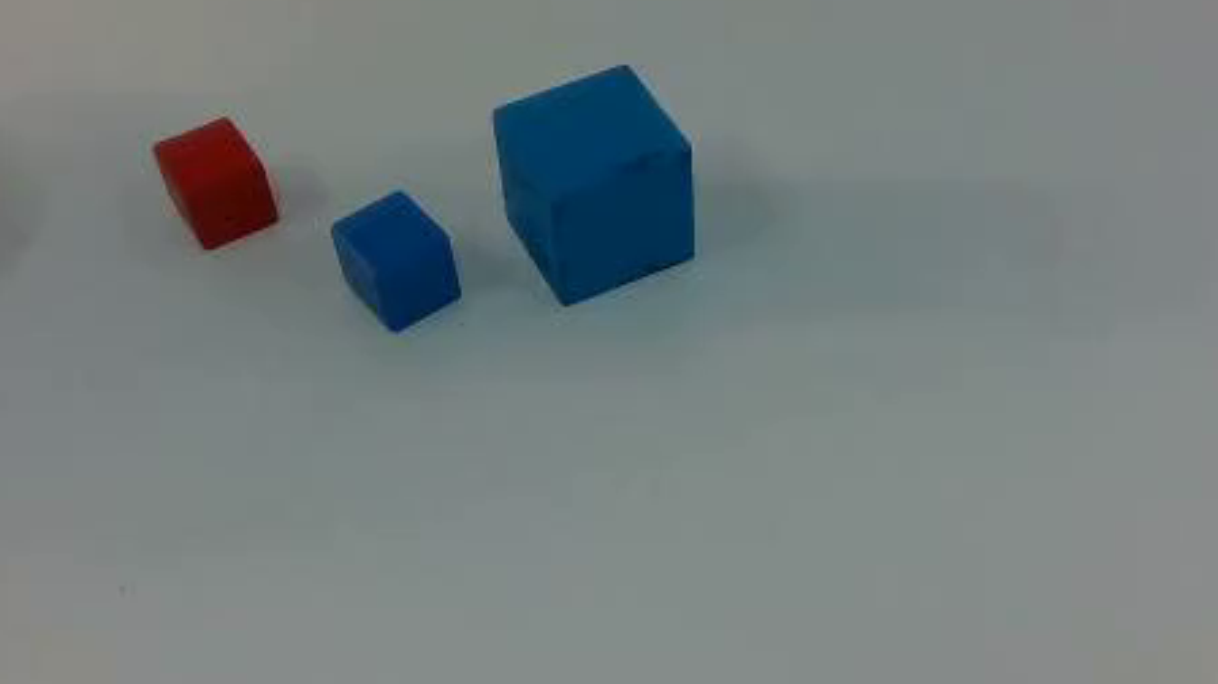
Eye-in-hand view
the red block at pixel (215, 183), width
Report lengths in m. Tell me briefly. 0.033 m
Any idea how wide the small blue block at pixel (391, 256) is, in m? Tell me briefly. Probably around 0.038 m.
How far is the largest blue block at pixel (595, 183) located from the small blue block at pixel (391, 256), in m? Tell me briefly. Just about 0.070 m.
